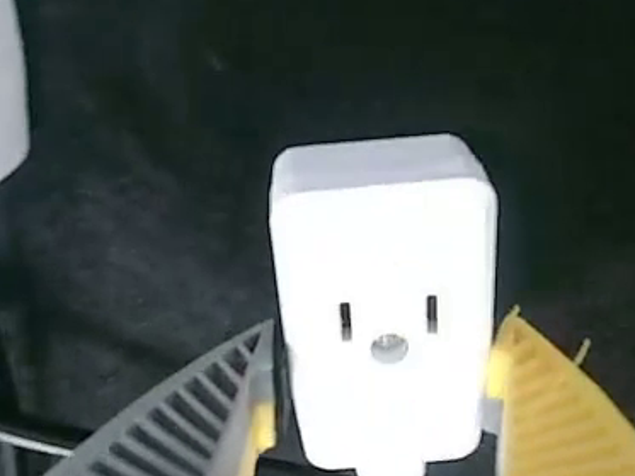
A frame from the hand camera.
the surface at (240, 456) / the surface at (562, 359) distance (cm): 5
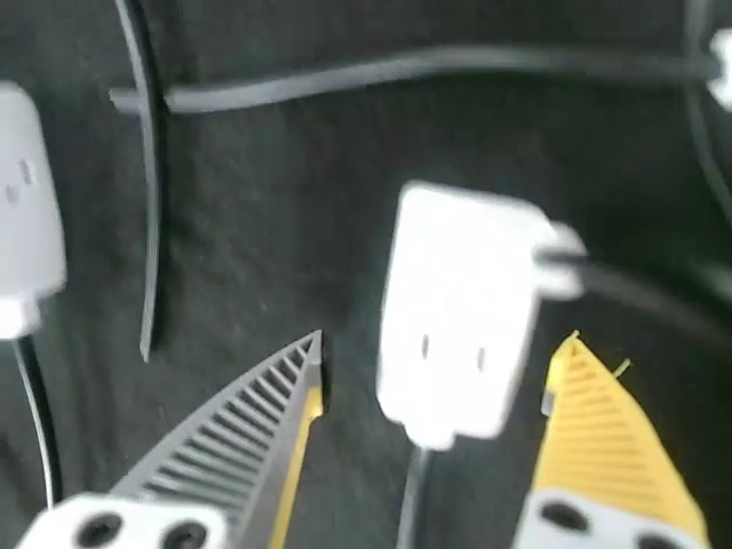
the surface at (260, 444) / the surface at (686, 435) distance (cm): 11
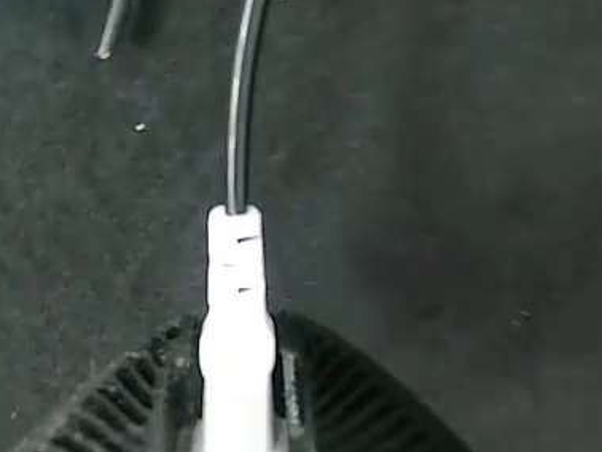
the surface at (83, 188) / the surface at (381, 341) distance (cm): 8
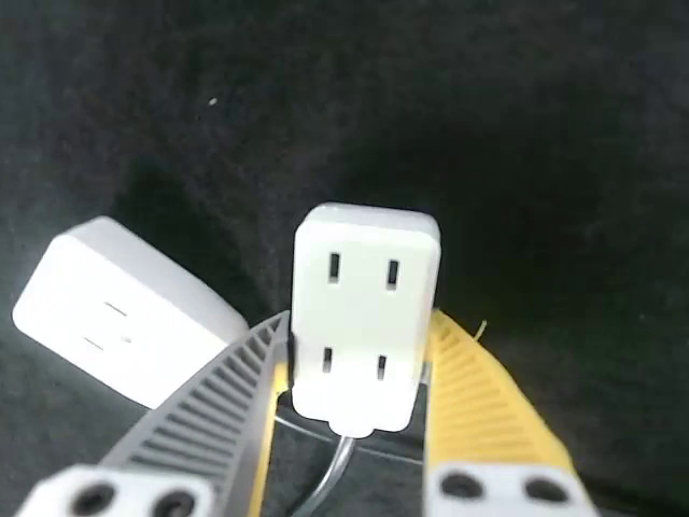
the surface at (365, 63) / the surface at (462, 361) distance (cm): 7
